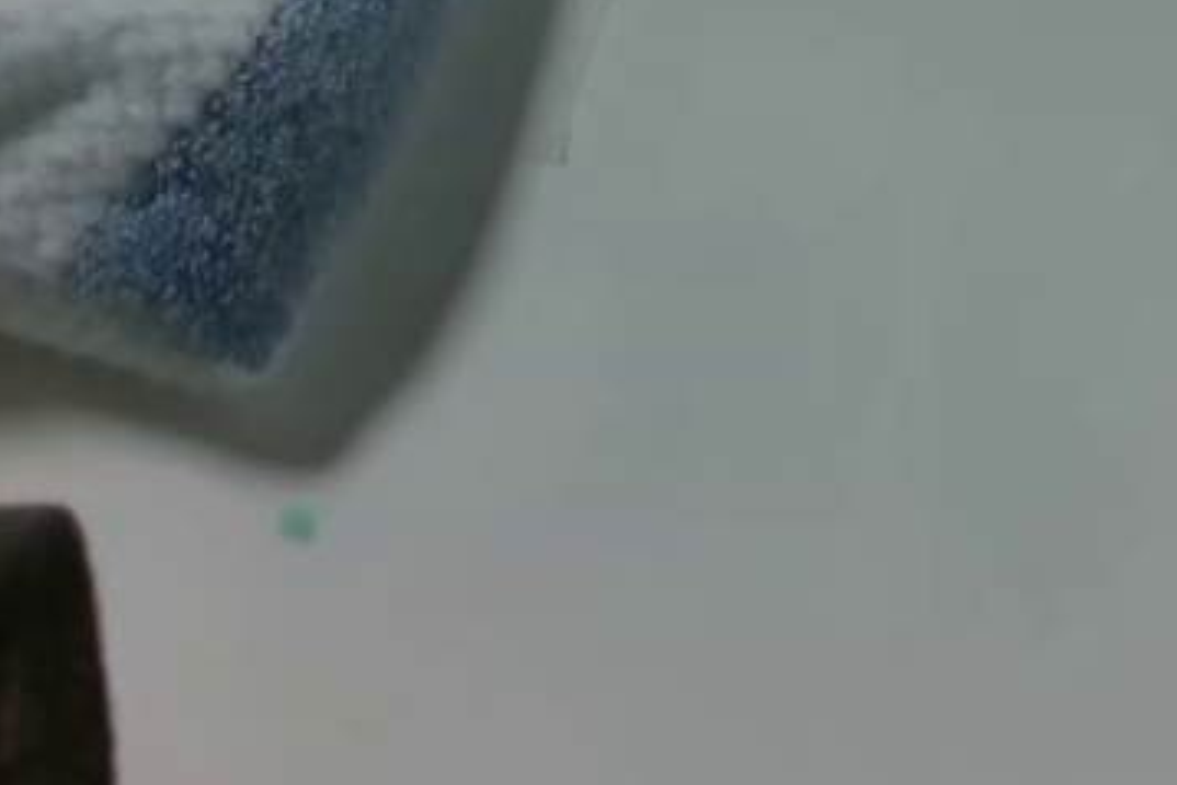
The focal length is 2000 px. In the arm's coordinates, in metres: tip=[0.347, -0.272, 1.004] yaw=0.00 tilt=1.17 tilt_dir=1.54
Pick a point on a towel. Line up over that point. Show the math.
Towel: at (57, 54)
Where the gripper would land: below the picture
Error right in the picture ~ -0.126 m
Error up in the picture ~ 0.215 m
Picture right, in the arm's axes = (cos(yaw), sin(yaw)) = (cos(0.00), sin(0.00)) = (1.000, 0.000)
Picture up, in the arm's axes = (-sin(yaw), cos(yaw)) = (0.000, 1.000)
Move = error right * picture right + error up * picture up = -0.126 * (1.000, 0.000) + 0.215 * (0.000, 1.000) = (-0.126, 0.215) m
New position = tip + move = (0.347, -0.272) + (-0.126, 0.215) = (0.221, -0.057) m
Distance to move = sqrt((-0.126)**2 + 0.215**2) = 0.249 m
Lined up already (within 0.02 m)? 0.249 >= 0.02, so no
